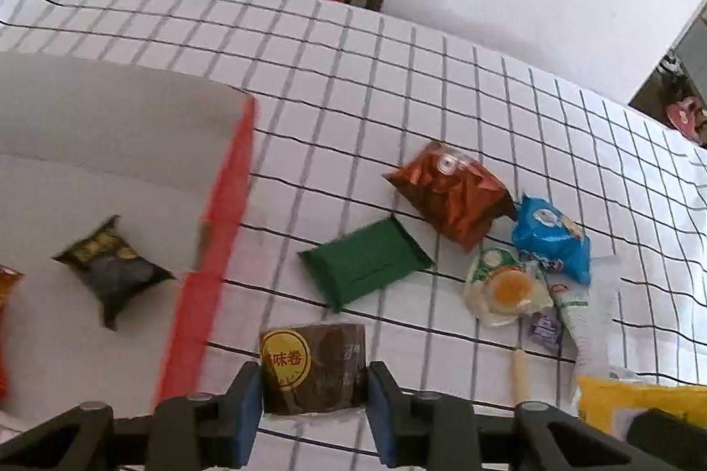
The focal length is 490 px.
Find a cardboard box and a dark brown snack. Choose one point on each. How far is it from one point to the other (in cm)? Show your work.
Cardboard box: at (10, 154), depth ≈ 34.8 cm
Dark brown snack: at (449, 187), depth ≈ 35.1 cm
Offset across the image ≈ 36.0 cm
Depth offset = 35.1 - 34.8 = 0.3 cm
Total distance = sqrt(offset across the image^2 + depth offset^2) = sqrt(36.0^2 + 0.3^2) = 36.0 cm
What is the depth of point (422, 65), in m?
0.488
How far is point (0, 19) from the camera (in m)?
0.427
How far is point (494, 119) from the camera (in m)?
0.466
